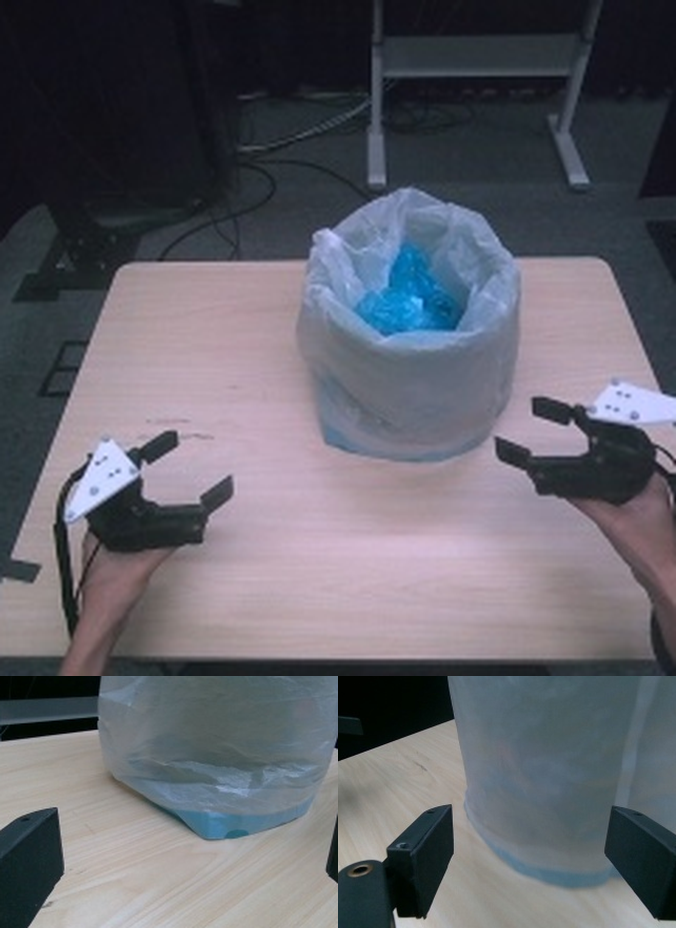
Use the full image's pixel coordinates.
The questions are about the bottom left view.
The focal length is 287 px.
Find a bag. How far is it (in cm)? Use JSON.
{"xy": [220, 727], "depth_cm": 24.5}
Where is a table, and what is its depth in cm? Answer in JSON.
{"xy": [154, 883], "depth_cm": 22.2}
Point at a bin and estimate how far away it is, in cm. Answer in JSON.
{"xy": [233, 826], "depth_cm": 27.7}
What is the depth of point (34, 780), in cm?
34.4
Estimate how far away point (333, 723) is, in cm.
27.1
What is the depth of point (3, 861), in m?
0.063
